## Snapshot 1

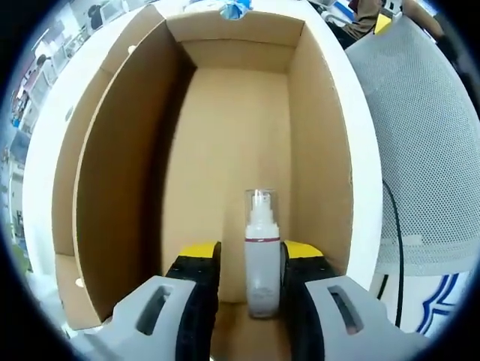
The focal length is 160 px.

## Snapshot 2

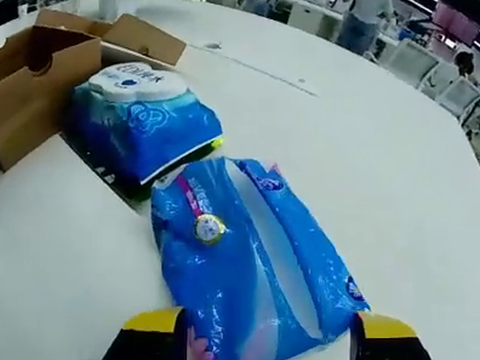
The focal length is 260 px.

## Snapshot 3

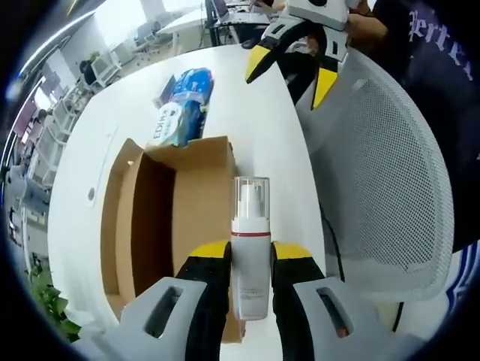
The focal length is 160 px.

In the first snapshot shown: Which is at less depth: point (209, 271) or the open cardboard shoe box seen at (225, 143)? point (209, 271)
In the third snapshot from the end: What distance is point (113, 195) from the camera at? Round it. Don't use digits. nine centimetres
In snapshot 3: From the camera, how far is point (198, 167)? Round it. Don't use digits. twenty-nine centimetres
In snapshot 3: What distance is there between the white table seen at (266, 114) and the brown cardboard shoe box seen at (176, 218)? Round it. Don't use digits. thirty centimetres
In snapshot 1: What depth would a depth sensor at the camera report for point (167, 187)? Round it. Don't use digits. fourteen centimetres
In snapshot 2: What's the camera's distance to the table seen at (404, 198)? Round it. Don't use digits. twenty-seven centimetres
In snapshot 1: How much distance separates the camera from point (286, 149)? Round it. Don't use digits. sixteen centimetres
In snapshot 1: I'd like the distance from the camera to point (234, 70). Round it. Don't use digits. eighteen centimetres
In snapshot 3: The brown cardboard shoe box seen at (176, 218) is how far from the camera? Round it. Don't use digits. twenty-seven centimetres
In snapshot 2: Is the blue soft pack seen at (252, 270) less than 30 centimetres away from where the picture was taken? yes
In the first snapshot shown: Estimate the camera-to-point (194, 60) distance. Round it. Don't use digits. sixteen centimetres
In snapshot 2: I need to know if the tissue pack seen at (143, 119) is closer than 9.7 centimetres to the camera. no
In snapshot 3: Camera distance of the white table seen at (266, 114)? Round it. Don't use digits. thirty-six centimetres
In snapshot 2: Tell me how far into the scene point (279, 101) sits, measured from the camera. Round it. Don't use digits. thirty-seven centimetres
